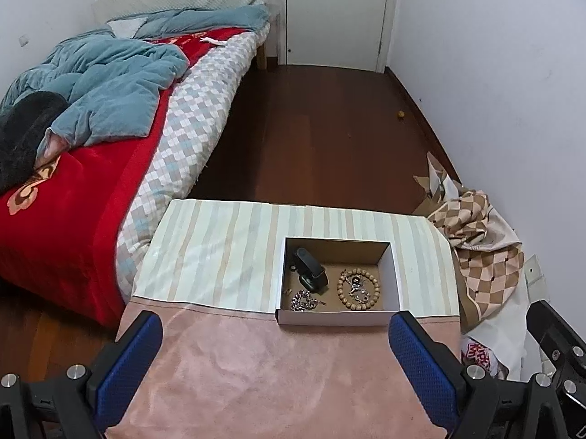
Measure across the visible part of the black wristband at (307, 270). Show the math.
Actual size ≈ 7.4 cm
Edges: (293, 255), (324, 288)
Size in pixels = √((324 − 293)² + (288 − 255)²) = 45 px
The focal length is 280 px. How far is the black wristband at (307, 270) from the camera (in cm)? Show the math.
Distance from the camera = focal length × actual size ÷ size in pixels = 280 × 7.4 ÷ 45 = 46.0 cm
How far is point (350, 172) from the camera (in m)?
1.250
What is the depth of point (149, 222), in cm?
52.0
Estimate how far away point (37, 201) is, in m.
0.510
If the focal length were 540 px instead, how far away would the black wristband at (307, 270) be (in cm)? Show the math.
Distance from the camera = focal length × actual size ÷ size in pixels = 540 × 7.4 ÷ 45 = 88.8 cm
